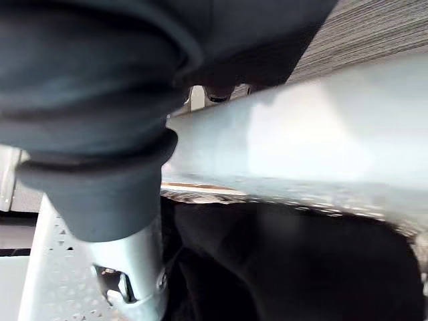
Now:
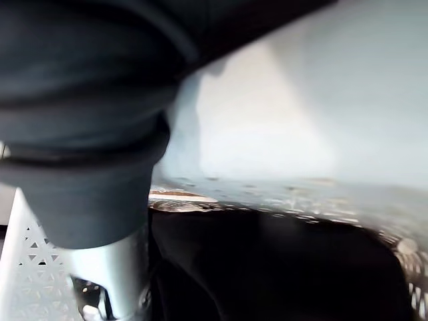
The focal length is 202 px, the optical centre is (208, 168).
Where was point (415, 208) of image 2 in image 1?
out of view
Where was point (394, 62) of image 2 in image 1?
out of view
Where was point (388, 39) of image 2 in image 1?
out of view
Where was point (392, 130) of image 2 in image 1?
out of view
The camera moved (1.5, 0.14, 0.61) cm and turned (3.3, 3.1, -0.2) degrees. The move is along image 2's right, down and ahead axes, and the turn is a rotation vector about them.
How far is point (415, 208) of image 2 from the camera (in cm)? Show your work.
In image 1: out of view, so can't triangulate
Estimated depth ≈ 6.2 cm
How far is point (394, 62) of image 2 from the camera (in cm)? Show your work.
In image 1: out of view, so can't triangulate
Estimated depth ≈ 4.2 cm
